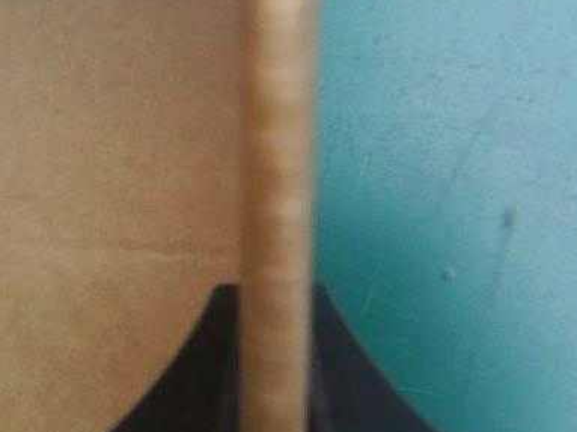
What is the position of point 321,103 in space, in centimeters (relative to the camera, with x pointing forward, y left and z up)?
(38.1, -1.7, 5.8)

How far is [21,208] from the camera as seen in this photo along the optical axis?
162mm

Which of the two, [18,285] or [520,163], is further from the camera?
[520,163]

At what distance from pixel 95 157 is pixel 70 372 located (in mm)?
50

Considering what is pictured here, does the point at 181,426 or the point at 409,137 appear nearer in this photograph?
the point at 181,426

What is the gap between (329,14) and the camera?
1.265ft

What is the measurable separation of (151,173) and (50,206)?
0.02m

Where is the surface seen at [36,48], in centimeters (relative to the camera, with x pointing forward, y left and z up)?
(15.2, 5.3, 3.5)

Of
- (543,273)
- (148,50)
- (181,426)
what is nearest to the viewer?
(181,426)

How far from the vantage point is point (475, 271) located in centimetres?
35.2

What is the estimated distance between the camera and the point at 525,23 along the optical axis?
0.36m

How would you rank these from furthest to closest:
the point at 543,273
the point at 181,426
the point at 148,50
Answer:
the point at 543,273
the point at 148,50
the point at 181,426

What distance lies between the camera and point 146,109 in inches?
6.10

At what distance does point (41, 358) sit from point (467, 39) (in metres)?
0.27

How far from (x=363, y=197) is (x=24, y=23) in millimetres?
239

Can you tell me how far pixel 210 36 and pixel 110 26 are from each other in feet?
0.07

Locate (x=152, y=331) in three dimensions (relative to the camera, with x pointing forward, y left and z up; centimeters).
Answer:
(16.9, 3.0, -2.6)

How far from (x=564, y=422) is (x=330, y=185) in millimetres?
146

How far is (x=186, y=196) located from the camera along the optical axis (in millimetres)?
160

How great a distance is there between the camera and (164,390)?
3.49 inches

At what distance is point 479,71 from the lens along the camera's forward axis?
14.27 inches

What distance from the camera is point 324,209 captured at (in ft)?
1.23

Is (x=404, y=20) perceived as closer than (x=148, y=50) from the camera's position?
No
